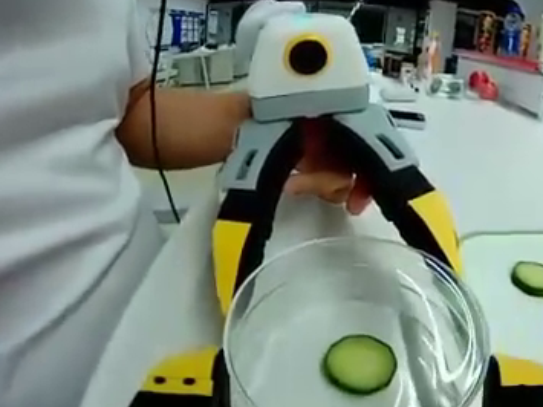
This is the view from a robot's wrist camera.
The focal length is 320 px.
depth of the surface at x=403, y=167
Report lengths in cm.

Approx. 16.3 centimetres.

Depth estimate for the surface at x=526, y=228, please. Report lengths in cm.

Approx. 20.9 centimetres.

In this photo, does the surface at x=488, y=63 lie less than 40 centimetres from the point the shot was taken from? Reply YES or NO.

NO.

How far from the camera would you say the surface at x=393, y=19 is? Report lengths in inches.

Approx. 206.2 inches.

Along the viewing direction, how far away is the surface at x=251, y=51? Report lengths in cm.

Approx. 19.6 centimetres.

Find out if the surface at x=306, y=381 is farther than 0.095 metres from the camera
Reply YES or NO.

YES.

